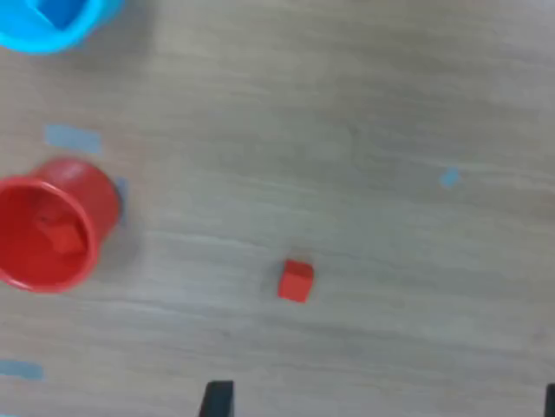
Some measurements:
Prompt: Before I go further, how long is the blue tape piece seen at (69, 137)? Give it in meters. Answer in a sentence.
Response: It's about 0.045m long.

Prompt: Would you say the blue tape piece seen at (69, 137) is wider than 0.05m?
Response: Nope.

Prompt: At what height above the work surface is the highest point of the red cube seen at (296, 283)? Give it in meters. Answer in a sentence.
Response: It reaches 0.026m.

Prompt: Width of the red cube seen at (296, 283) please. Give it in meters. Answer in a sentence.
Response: My estimate is 0.026m.

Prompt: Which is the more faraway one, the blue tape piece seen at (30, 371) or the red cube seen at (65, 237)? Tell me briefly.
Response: Looks like the blue tape piece.

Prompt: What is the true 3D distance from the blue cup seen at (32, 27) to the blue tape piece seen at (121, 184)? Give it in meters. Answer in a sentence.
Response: They're about 0.138m apart.

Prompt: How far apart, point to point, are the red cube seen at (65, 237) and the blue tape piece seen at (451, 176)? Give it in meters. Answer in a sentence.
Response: My estimate is 0.314m.

